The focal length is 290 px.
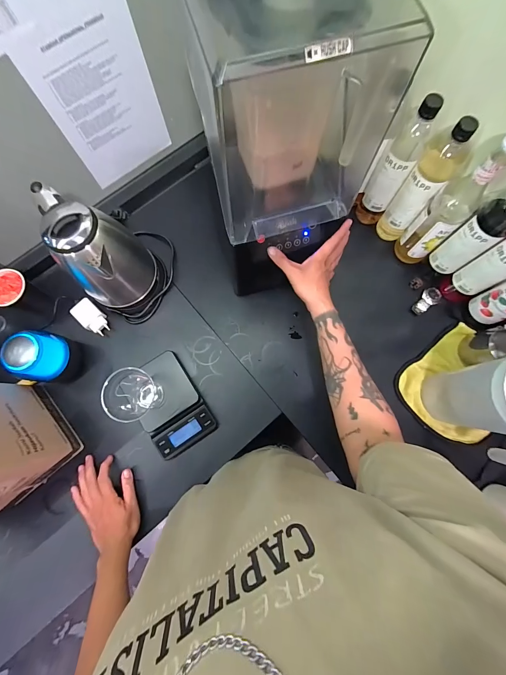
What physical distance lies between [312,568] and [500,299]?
23.70 inches

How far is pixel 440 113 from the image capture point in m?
0.489

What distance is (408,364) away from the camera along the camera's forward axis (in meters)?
0.640

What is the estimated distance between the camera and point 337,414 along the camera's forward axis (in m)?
0.452

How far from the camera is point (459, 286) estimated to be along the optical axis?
0.619 m

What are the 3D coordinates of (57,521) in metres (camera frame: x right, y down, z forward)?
(-0.391, 0.366, 0.579)

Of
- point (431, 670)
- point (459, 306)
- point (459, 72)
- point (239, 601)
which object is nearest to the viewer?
point (431, 670)

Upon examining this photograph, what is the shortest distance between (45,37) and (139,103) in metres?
0.188

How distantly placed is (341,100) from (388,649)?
0.565 m

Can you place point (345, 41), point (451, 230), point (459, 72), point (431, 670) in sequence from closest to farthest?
1. point (431, 670)
2. point (345, 41)
3. point (459, 72)
4. point (451, 230)

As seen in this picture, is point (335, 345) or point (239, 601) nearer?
point (239, 601)

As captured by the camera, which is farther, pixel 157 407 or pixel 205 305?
pixel 205 305

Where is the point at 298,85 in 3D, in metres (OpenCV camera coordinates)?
(0.059, -0.329, 0.374)

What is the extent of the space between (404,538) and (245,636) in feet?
0.412

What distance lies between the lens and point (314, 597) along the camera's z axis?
19.3 centimetres

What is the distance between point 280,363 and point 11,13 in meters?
0.699

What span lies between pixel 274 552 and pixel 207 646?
0.073 m

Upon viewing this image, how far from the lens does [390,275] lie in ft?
2.295

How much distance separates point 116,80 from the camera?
1.825ft

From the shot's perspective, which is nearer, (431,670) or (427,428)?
(431,670)

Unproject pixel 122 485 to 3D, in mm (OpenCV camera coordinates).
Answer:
(-256, 290, 569)

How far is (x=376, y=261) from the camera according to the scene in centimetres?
71.9

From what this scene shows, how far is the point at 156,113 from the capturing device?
65.2cm
